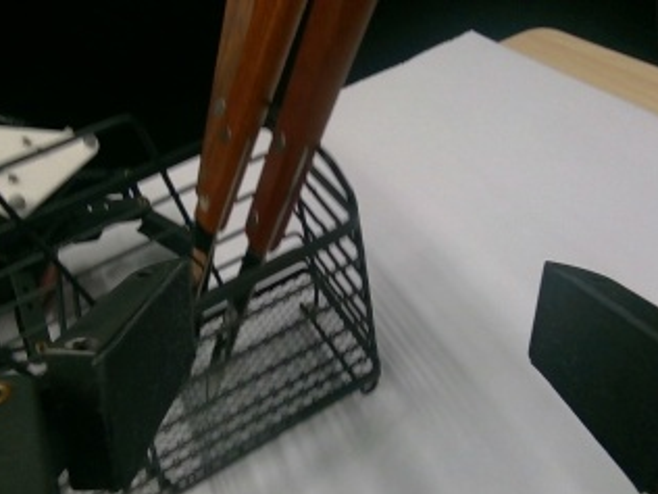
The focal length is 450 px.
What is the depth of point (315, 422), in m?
0.232
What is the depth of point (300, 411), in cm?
20.8
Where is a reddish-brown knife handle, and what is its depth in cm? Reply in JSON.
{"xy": [300, 124], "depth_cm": 12.4}
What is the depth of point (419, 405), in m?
0.229
